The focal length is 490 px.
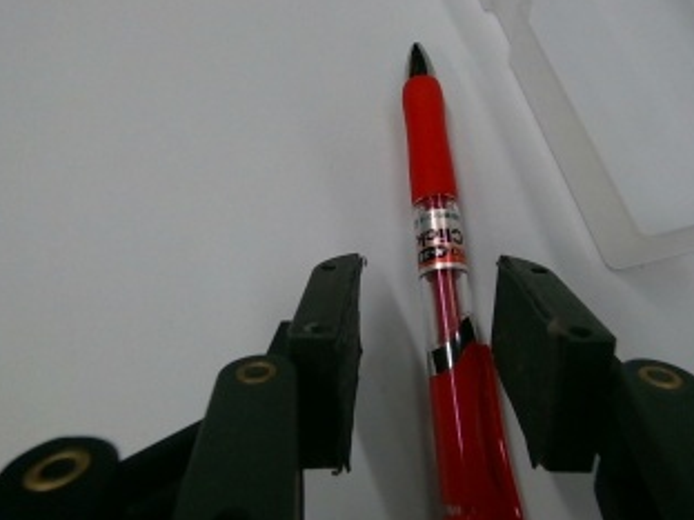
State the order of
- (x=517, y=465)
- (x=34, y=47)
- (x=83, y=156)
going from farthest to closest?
(x=34, y=47) > (x=83, y=156) > (x=517, y=465)

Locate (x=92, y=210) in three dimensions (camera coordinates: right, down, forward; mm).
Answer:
(-73, -14, 143)

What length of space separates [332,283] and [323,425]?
0.077 ft

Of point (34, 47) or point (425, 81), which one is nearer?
point (425, 81)

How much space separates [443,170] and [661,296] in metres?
0.062

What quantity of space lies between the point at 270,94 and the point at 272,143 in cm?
1.8

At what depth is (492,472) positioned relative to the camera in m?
0.099

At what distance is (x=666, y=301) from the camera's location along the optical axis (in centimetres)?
11.2

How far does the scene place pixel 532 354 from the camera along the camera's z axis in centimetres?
7.4

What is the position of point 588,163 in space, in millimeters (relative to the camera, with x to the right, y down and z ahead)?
(66, -27, 128)

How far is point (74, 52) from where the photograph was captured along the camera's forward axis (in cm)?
16.9

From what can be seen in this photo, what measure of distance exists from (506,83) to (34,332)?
14.8 centimetres

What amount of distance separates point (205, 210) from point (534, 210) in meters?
0.090

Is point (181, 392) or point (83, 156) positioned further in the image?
point (83, 156)

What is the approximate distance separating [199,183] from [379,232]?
0.055 m

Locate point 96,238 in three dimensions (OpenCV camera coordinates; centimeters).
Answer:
(-6.9, -0.6, 13.9)

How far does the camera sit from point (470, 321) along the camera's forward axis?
4.35 inches

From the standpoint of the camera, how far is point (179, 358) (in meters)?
0.123

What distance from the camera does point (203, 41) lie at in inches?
6.43

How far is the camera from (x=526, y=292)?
0.077 metres

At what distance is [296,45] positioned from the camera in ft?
0.517

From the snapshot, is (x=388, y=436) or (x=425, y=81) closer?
(x=388, y=436)

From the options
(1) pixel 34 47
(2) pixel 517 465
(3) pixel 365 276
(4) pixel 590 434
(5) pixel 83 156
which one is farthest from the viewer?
(1) pixel 34 47
